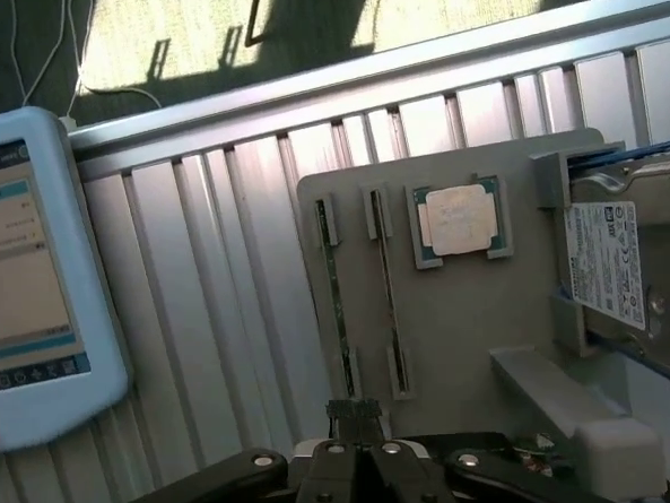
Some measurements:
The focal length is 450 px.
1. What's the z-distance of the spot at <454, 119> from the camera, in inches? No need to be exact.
12 inches.
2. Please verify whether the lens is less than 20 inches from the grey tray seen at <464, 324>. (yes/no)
Yes.
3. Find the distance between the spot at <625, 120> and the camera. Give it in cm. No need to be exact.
30 centimetres.
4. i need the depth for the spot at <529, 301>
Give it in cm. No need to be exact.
31 centimetres.
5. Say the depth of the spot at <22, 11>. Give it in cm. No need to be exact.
117 centimetres.
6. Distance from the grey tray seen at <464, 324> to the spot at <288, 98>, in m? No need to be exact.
0.20 metres.
